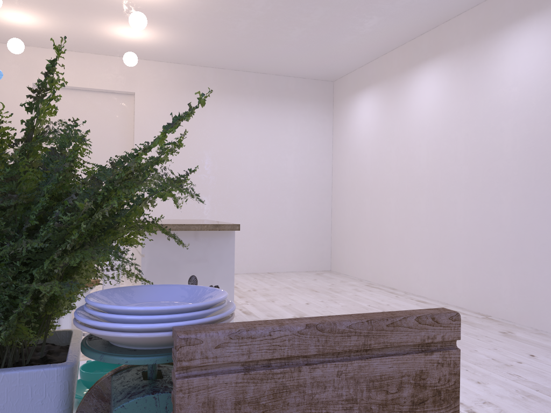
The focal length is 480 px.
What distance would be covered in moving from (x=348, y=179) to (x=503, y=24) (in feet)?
10.1

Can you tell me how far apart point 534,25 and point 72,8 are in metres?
4.30

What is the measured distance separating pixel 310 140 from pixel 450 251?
10.1 ft

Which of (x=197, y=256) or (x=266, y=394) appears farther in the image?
(x=197, y=256)

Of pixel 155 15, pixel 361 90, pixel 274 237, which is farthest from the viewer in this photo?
pixel 274 237

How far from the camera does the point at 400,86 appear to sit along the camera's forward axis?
18.8ft

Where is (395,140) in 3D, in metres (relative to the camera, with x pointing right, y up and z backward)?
(1.46, 0.81, -5.82)

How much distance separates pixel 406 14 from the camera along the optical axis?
4.81m

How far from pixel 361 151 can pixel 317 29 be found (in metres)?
1.92

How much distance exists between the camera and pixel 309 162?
7260 mm

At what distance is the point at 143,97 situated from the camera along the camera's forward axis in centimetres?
642

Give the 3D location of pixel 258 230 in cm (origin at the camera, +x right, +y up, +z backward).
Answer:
(-26, -36, -698)

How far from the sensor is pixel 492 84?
14.4 feet

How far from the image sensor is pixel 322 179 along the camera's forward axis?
7336mm

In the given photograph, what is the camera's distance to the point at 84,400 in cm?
52

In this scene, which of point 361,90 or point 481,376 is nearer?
point 481,376

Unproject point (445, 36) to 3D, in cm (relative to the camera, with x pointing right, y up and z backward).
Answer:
(178, 178, -499)

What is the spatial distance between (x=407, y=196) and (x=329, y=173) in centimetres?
199

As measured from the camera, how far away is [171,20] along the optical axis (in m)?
5.07

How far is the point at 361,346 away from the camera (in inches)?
18.1

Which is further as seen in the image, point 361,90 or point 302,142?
point 302,142

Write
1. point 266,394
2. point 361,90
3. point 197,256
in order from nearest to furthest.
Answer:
point 266,394
point 197,256
point 361,90

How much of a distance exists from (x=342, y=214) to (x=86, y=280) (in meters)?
6.62
